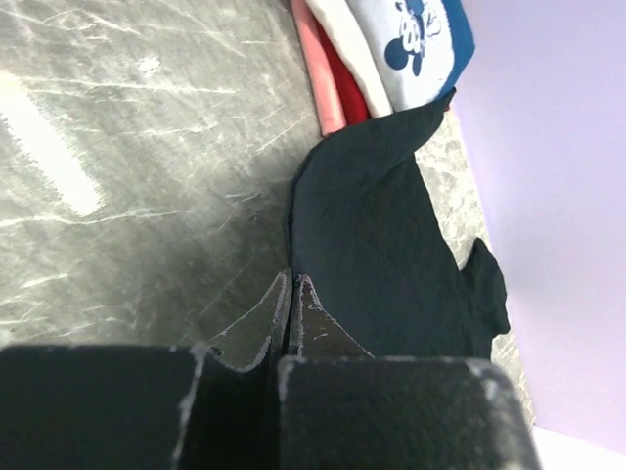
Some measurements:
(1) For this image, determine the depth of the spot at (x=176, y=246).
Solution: Approximately 0.338 m
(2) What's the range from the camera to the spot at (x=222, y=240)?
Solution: Approximately 0.367 m
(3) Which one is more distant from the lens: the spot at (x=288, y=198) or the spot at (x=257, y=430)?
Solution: The spot at (x=288, y=198)
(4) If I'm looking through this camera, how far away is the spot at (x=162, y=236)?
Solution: Approximately 0.330 m
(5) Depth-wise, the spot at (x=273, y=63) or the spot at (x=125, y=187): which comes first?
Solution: The spot at (x=125, y=187)
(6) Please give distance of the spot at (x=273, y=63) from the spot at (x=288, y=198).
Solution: Approximately 0.145 m
